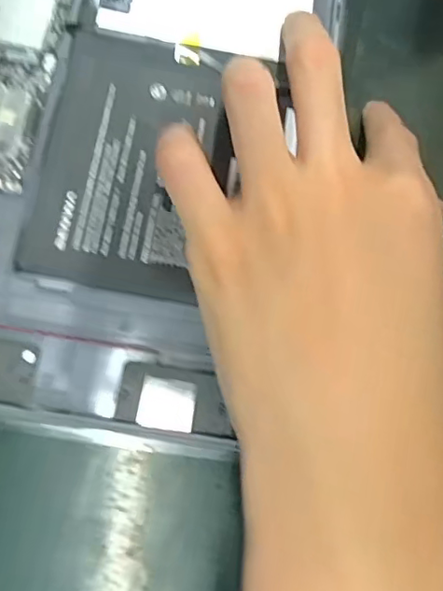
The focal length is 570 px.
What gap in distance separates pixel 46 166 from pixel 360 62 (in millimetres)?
233

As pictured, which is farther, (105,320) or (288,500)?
(105,320)

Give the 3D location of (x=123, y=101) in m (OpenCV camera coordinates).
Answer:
(-0.037, -0.073, 0.200)

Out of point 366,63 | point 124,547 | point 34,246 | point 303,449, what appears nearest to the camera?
point 303,449

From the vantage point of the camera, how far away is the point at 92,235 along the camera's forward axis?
19.6cm

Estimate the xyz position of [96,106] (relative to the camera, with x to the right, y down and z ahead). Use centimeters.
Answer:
(-4.6, -7.0, 19.9)

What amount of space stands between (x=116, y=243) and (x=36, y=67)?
0.074 m

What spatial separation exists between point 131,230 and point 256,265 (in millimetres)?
59

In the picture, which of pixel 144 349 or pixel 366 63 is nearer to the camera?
pixel 144 349

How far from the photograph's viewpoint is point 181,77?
0.204 m

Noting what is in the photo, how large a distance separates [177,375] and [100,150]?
8.3 centimetres

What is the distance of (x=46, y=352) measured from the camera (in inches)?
7.58

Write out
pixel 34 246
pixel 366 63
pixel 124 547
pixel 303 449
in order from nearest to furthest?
1. pixel 303 449
2. pixel 34 246
3. pixel 124 547
4. pixel 366 63

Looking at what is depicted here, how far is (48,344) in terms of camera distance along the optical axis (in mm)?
193

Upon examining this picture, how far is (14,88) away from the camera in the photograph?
7.77 inches

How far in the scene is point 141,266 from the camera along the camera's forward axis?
0.647 feet

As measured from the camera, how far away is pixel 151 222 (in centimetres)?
19.8

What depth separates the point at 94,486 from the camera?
8.49 inches

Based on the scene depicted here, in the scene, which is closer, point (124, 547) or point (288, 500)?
point (288, 500)

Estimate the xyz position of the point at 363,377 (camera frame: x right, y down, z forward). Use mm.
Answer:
(34, 18, 147)

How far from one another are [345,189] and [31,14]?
5.46 inches

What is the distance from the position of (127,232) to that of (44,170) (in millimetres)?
38

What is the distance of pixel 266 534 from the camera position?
147 mm
